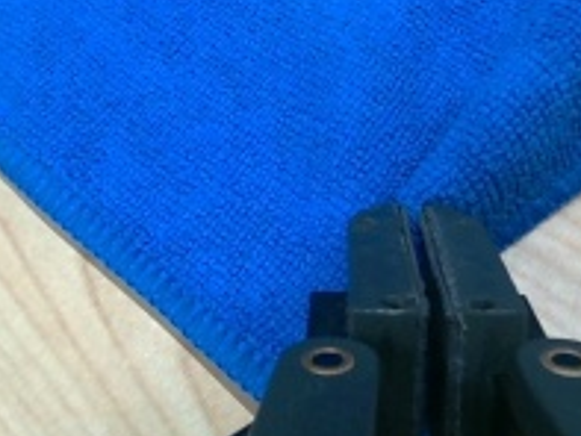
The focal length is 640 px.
1. At what distance from the camera does point (x=311, y=369) appear in centimeters? Round it. Format: JSON
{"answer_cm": 7}
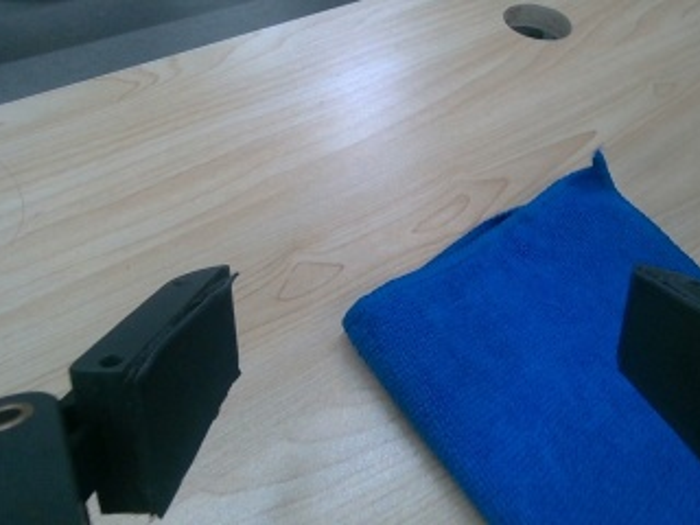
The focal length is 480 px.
2. At what distance from the camera does point (x=690, y=134) appear in centimeters? Round it. Format: JSON
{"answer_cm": 26}
